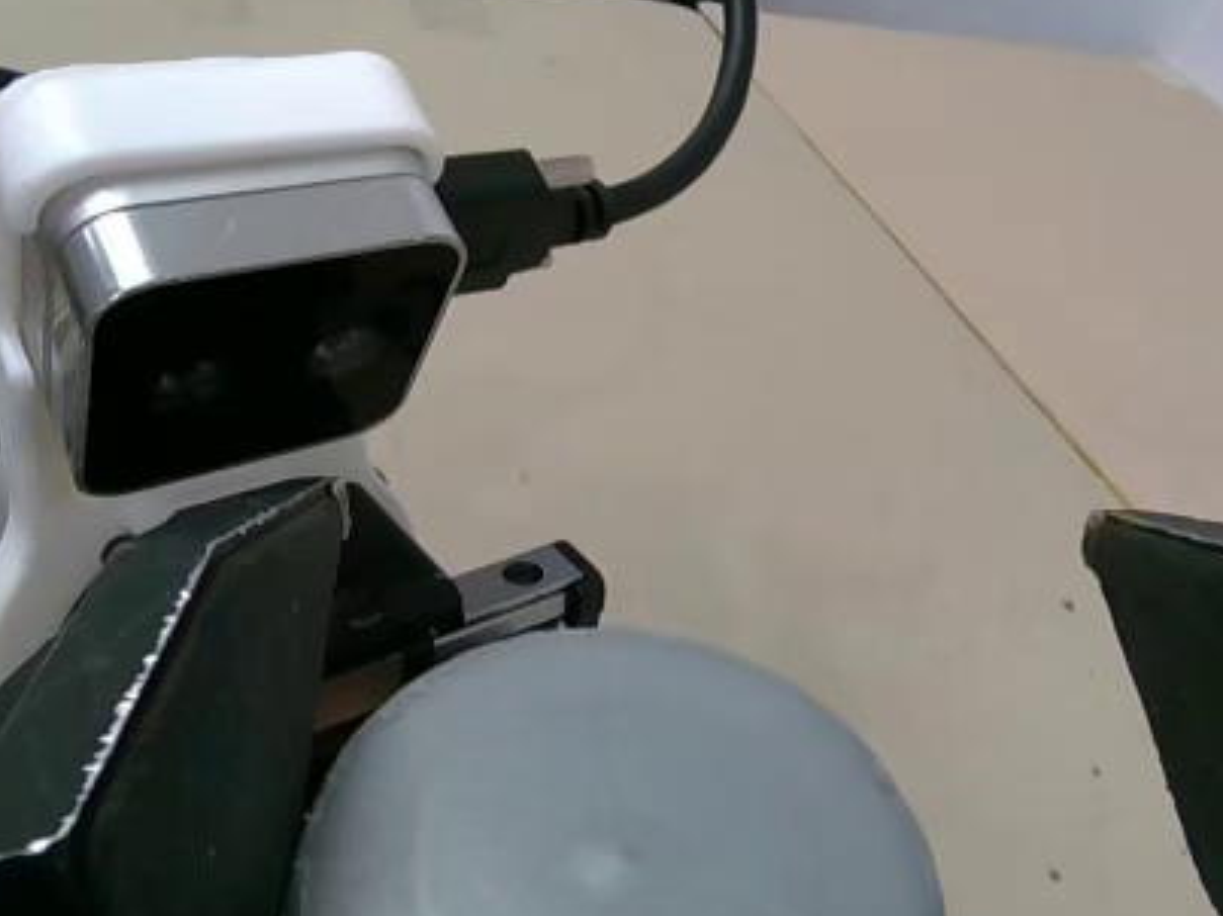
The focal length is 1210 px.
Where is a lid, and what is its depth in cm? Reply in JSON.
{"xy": [620, 826], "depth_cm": 8.9}
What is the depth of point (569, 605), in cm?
17.4
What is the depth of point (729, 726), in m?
0.10
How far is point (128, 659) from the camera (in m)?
0.07
